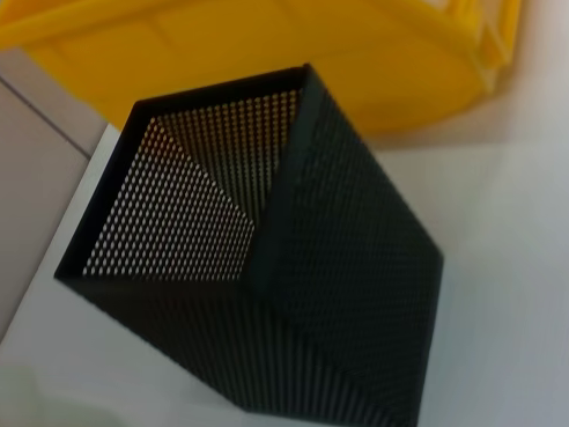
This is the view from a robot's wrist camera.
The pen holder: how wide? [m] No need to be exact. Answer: 0.13
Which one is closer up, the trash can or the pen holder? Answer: pen holder
